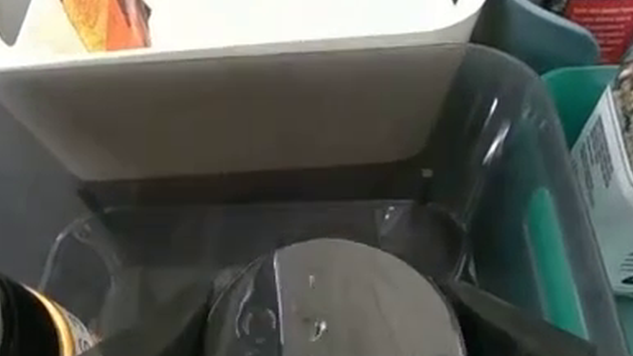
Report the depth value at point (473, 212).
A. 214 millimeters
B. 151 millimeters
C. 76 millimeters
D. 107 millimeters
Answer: A.
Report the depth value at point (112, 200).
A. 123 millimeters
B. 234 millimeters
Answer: B.
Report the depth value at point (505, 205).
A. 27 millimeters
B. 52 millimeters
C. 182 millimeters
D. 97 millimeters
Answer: C.
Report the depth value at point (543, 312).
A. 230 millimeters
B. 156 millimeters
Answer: B.
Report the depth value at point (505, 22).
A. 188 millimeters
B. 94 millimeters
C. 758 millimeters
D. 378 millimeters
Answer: A.
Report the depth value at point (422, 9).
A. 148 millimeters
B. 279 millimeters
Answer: B.
